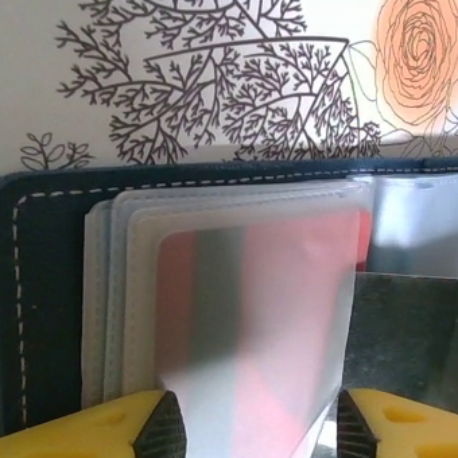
1. Could you tell me how far to the left or right the thin red credit card near (282, 301) is from the fingers?
right 0.006 m
2. how far forward must the claw go to be level with the thin red credit card near (282, 301)
~0.021 m
3. Vertically, in the tool's frame, how far is it from the tool tip's line to the thin red credit card near (282, 301)?
up 0.009 m
